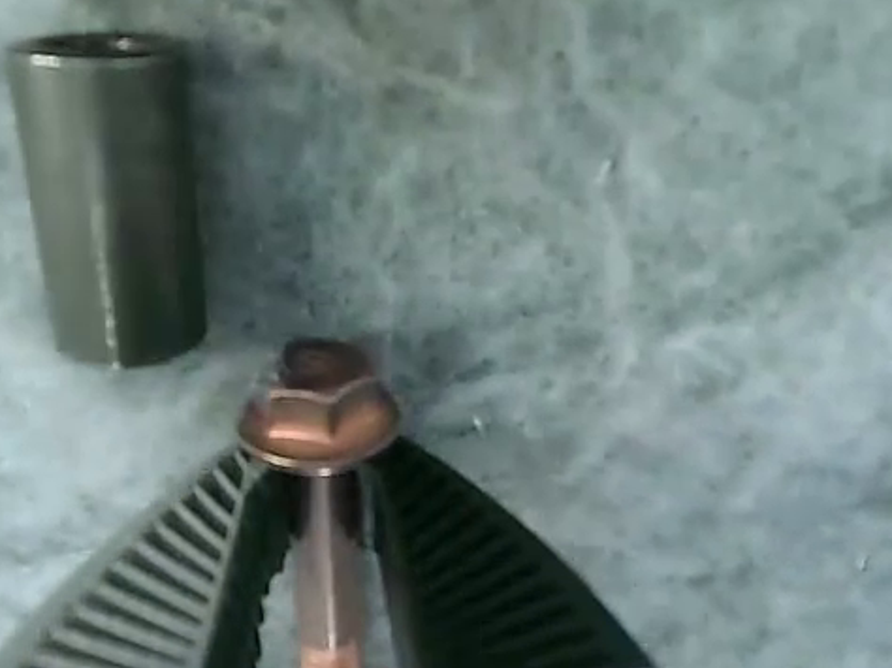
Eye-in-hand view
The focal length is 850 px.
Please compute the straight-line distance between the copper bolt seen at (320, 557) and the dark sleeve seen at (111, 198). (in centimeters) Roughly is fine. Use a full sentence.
The copper bolt seen at (320, 557) and the dark sleeve seen at (111, 198) are 6 cm apart.

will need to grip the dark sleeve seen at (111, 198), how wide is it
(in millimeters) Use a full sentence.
The real-world width of the dark sleeve seen at (111, 198) is close to 17 mm.

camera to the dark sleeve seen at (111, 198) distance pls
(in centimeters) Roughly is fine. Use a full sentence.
The distance between the lens and the dark sleeve seen at (111, 198) is 9 cm.

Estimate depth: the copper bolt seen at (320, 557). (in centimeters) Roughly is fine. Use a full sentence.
The camera sees the copper bolt seen at (320, 557) at a depth of 12 cm.

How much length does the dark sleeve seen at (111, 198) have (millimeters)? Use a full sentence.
Along its longest axis, the dark sleeve seen at (111, 198) measures 34 mm.

